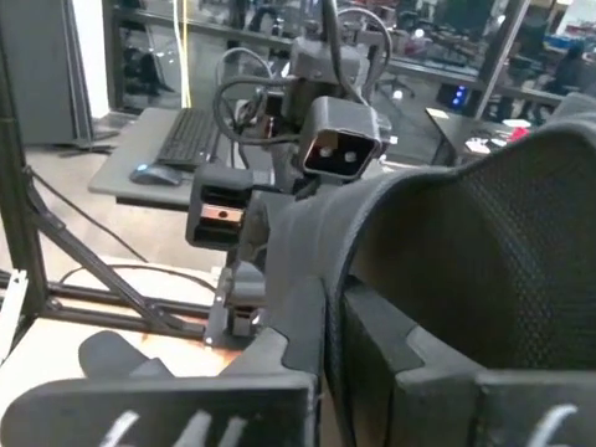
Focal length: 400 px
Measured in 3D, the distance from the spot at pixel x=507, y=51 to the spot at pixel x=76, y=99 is 3.60 meters.
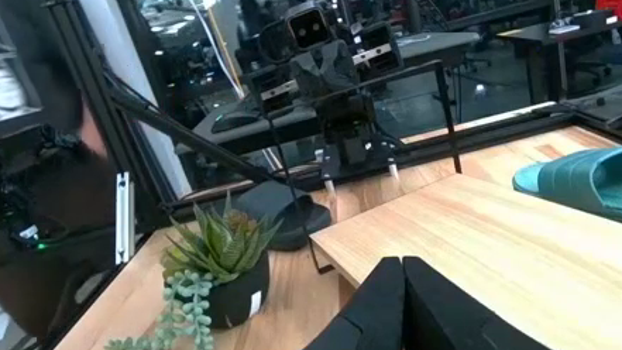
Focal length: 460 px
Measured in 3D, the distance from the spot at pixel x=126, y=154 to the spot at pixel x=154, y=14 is 3.34 meters.
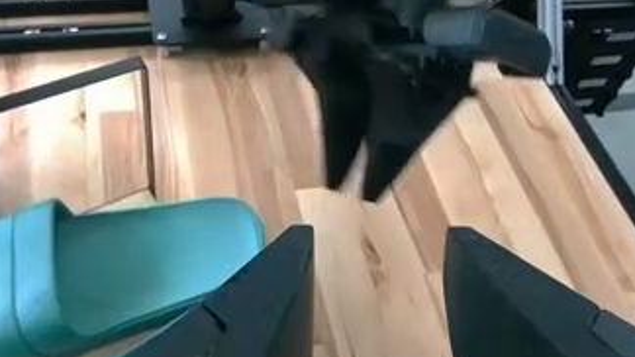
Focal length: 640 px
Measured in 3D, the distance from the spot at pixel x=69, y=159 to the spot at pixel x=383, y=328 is 0.31 meters.
